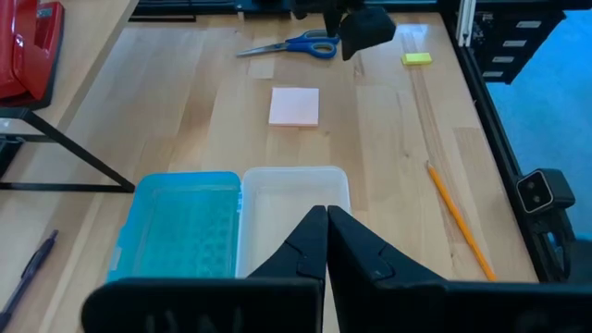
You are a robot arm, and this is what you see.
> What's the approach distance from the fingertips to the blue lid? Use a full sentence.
In the gripper's forward direction, the gap from the tips to the blue lid measures 22.0 centimetres.
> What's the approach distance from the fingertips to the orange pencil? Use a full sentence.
In the gripper's forward direction, the gap from the tips to the orange pencil measures 27.9 centimetres.
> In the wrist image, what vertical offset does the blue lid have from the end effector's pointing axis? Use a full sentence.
The up/down move of the end effector in its own frame that lines it up with the blue lid is 15.3 centimetres down.
